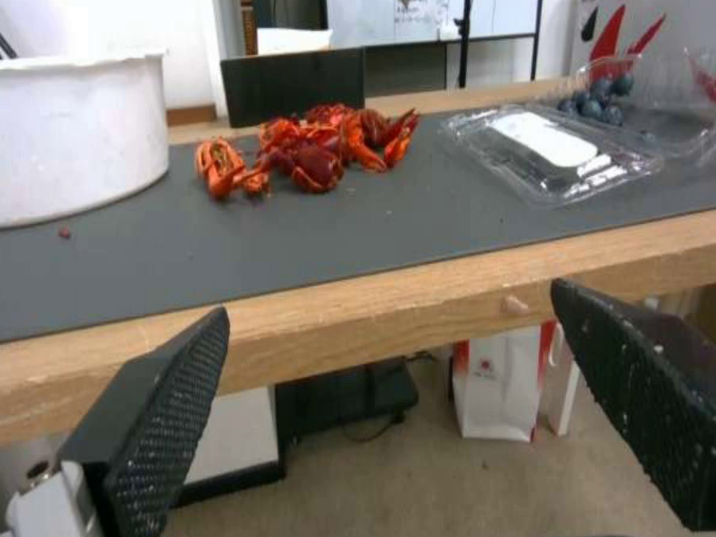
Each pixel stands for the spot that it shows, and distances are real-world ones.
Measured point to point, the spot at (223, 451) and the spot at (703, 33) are 1104 mm apart.
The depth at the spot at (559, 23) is 2816 mm.
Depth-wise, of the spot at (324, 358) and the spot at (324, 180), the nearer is the spot at (324, 358).
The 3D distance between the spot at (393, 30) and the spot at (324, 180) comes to 2426 mm.
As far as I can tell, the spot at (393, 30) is 2471 mm from the camera.
